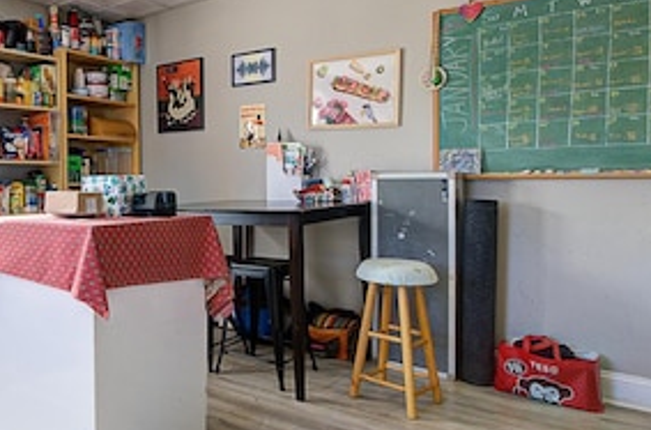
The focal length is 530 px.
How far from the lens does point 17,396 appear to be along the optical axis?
176cm

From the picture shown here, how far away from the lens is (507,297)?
11.1 feet

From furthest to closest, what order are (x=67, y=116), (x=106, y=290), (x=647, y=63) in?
1. (x=67, y=116)
2. (x=647, y=63)
3. (x=106, y=290)

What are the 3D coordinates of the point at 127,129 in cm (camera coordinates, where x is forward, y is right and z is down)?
(440, -177, -75)

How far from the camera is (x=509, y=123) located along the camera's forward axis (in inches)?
132

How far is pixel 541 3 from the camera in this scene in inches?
128

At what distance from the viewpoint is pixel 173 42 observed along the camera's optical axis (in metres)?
4.26

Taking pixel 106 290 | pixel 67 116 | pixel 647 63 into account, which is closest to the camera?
pixel 106 290

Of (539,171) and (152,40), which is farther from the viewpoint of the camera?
(152,40)

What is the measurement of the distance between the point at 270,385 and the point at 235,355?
601 millimetres

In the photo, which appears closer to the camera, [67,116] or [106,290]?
[106,290]

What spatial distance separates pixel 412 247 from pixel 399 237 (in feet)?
0.31

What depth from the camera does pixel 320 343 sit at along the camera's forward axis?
353 centimetres

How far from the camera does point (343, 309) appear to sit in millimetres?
3756

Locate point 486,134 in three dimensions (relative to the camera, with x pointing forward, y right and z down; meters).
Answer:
(3.39, 0.82, -0.46)

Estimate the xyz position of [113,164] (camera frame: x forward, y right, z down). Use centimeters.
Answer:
(449, -195, -46)

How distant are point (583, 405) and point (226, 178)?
2.57 metres

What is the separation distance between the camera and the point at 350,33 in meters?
3.68

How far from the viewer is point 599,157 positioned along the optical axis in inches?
126

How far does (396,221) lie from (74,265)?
222cm

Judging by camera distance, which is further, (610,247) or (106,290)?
(610,247)

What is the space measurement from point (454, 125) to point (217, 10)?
1999mm

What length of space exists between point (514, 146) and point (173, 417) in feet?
7.80
